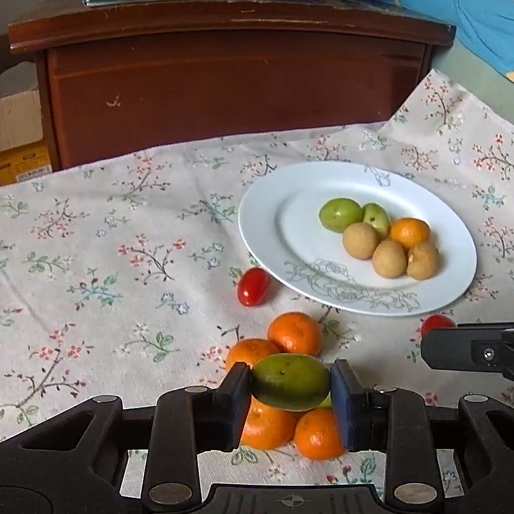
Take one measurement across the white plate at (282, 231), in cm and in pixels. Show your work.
Physical size ≈ 20.4 cm
Edges: (240, 204), (474, 271)
Apparent size = √((474 − 240)² + (271 − 204)²) = 243 px
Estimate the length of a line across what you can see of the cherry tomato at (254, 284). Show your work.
Physical size ≈ 2.9 cm
Edges: (243, 305), (262, 269)
Apparent size = √((262 − 243)² + (305 − 269)²) = 41 px
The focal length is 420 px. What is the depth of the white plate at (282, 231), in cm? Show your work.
Depth = focal length × physical size / apparent size = 420 × 20.4 / 243 = 35.3 cm
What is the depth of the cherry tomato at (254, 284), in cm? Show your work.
Depth = focal length × physical size / apparent size = 420 × 2.9 / 41 = 29.7 cm
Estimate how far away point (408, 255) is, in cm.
31.7
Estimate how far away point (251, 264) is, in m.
0.322
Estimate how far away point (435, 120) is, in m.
0.479
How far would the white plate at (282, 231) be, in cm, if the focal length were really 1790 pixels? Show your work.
Depth = focal length × physical size / apparent size = 1790 × 20.4 / 243 = 150.3 cm
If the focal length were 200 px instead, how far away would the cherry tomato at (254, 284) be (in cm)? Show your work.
Depth = focal length × physical size / apparent size = 200 × 2.9 / 41 = 14.1 cm
